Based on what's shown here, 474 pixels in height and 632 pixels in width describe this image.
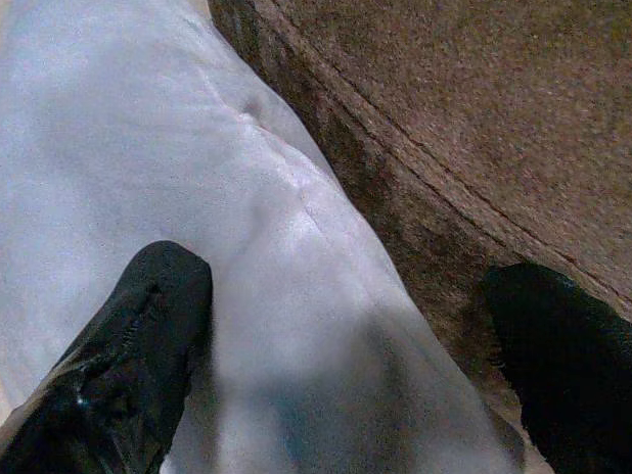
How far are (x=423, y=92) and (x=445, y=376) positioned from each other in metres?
0.069

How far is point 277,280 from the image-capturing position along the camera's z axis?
0.305ft

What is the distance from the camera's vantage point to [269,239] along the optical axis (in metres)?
0.098

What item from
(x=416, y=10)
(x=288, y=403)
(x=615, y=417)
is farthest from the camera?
(x=416, y=10)

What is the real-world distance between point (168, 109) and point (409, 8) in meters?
0.073

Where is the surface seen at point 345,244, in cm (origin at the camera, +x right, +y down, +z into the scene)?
(0.7, 0.2, 9.8)

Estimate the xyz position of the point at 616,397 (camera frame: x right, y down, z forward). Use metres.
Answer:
(0.046, 0.025, 0.063)

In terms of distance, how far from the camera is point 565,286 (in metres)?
0.083

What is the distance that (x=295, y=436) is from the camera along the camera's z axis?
0.083 meters

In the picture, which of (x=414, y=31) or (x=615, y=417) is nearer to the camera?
(x=615, y=417)

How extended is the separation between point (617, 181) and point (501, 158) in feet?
0.076

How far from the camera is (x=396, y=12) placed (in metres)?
0.110

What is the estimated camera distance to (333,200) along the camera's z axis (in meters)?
0.104

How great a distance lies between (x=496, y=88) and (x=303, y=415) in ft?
0.274

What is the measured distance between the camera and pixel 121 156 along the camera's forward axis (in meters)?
0.116

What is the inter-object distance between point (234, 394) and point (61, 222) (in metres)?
0.070

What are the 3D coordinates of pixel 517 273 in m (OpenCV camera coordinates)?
(0.046, 0.008, 0.094)

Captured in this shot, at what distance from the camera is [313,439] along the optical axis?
0.270 feet

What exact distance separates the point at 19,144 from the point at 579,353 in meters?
0.155

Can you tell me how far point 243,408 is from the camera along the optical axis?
8.6 cm

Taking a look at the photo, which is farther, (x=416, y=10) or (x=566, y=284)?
(x=416, y=10)

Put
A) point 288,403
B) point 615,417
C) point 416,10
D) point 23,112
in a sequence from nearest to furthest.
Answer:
point 615,417
point 288,403
point 416,10
point 23,112
